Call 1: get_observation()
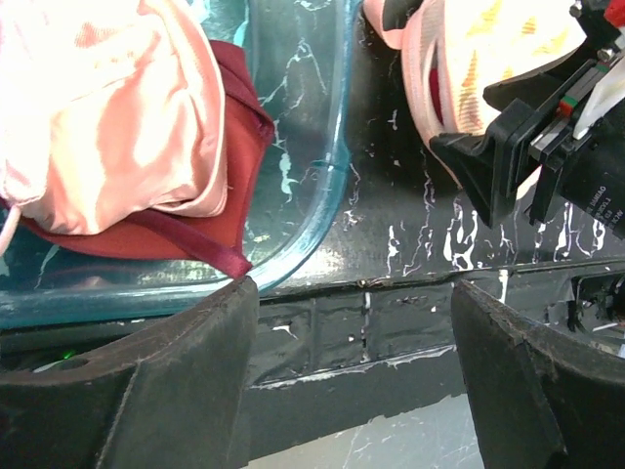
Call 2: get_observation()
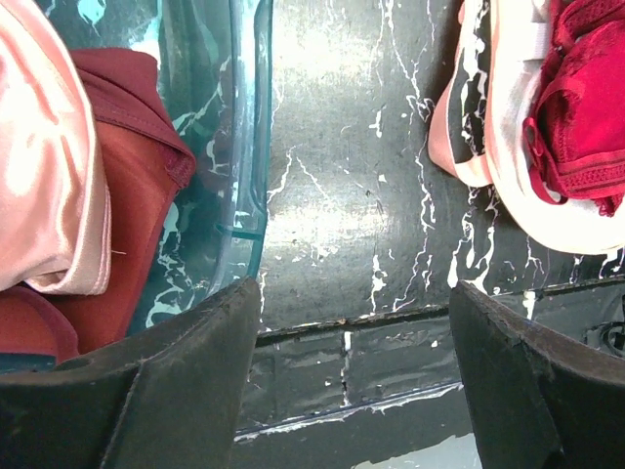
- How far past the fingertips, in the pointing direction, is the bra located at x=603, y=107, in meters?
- 0.176 metres
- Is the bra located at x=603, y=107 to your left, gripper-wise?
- No
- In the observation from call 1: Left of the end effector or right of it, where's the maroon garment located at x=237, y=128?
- Left
